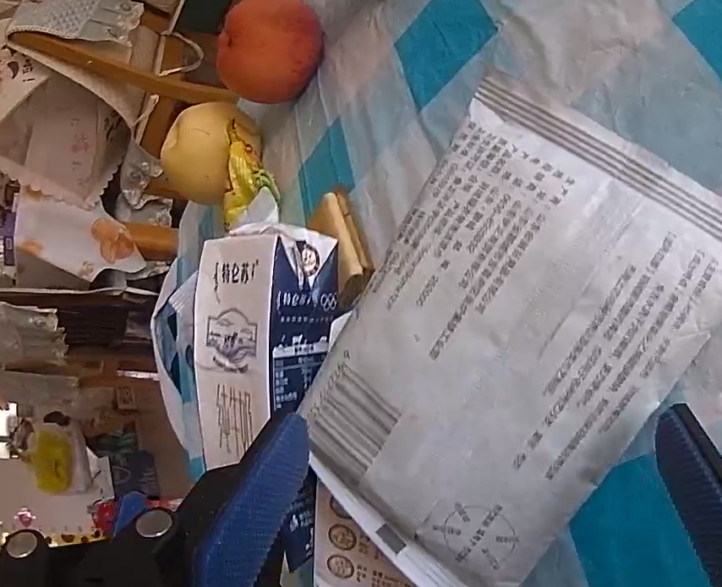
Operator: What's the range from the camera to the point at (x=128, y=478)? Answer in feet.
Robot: 9.8
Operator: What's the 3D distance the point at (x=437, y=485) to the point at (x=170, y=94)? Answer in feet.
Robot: 4.7
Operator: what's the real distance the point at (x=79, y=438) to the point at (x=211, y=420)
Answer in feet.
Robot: 11.4
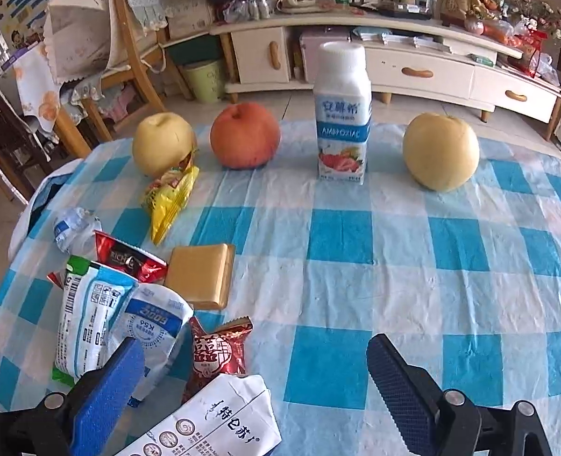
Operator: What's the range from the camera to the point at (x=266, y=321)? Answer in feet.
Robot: 0.7
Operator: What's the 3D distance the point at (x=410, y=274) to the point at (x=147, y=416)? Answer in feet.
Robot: 0.8
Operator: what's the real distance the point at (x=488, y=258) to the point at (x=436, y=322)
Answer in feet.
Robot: 0.3
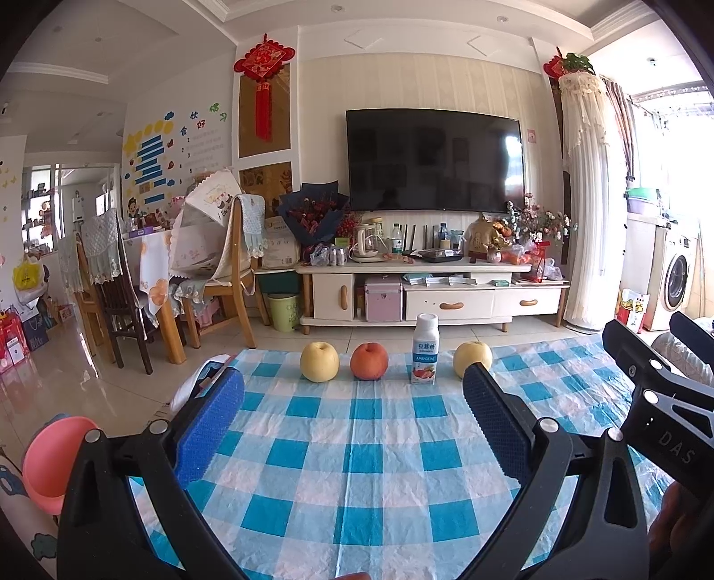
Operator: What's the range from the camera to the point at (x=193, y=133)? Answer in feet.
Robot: 5.6
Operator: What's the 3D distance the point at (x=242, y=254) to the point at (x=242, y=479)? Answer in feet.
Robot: 4.4
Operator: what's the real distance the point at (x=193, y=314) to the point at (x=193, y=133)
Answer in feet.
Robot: 5.0
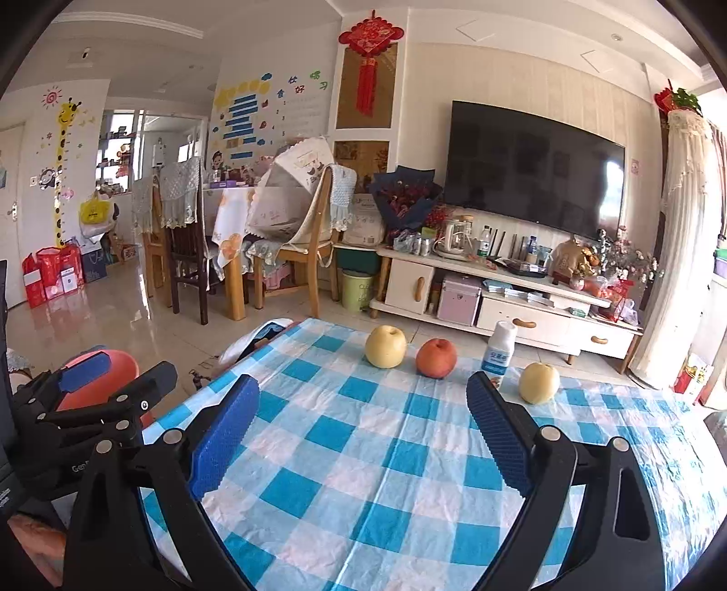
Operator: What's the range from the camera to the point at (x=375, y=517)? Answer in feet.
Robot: 0.8
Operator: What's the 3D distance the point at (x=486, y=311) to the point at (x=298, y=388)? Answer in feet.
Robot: 4.2
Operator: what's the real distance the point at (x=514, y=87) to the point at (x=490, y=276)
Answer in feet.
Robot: 4.2
